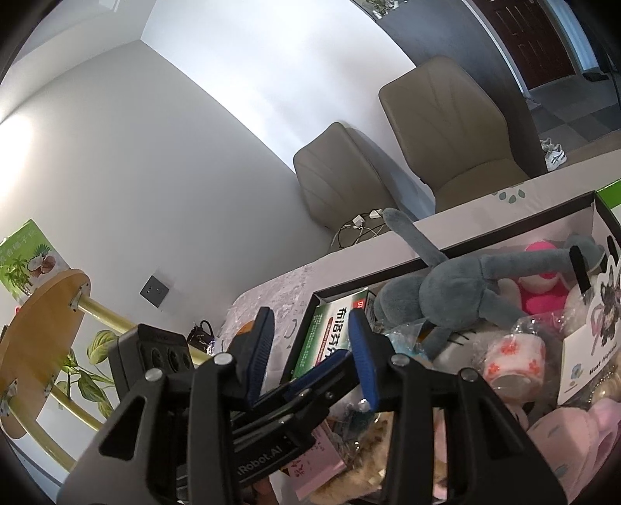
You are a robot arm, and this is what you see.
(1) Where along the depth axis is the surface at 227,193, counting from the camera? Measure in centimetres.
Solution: roughly 100.1 centimetres
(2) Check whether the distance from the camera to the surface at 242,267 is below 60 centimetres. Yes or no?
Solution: no
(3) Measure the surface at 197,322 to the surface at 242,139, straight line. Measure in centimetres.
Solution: roughly 94.1 centimetres
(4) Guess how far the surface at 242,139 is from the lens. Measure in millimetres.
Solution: roughly 1139 millimetres
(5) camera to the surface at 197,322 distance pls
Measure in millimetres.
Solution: roughly 773 millimetres
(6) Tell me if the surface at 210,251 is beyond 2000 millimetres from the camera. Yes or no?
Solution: no
